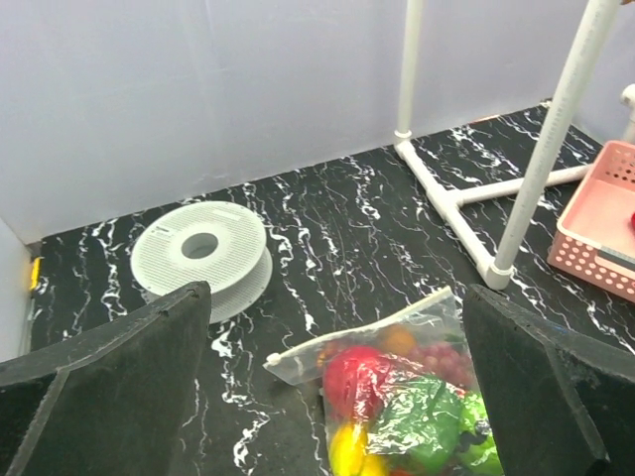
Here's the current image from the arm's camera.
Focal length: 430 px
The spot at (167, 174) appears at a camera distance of 0.797 metres.
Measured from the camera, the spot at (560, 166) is 0.831 metres away.
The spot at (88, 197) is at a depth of 0.776 metres.
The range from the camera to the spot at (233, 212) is 0.697 metres.
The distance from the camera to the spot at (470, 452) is 0.396 metres.
